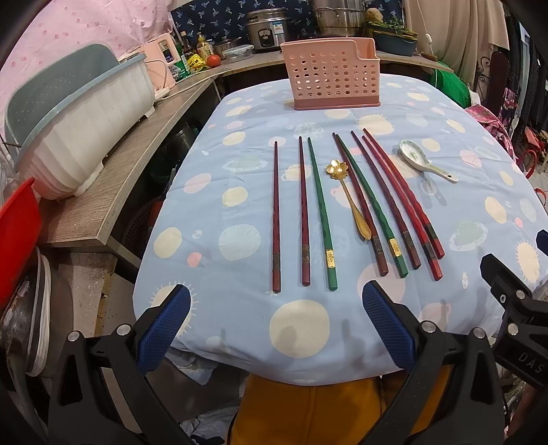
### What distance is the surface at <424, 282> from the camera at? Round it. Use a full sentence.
From the lens, the surface at <424, 282> is about 6 in away.

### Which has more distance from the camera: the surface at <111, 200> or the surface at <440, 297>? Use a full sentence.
Given the surface at <440, 297> and the surface at <111, 200>, the farther one from the lens is the surface at <111, 200>.

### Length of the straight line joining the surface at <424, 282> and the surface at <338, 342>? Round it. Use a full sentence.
In the real scene, the surface at <424, 282> and the surface at <338, 342> are separated by 4 in, point to point.

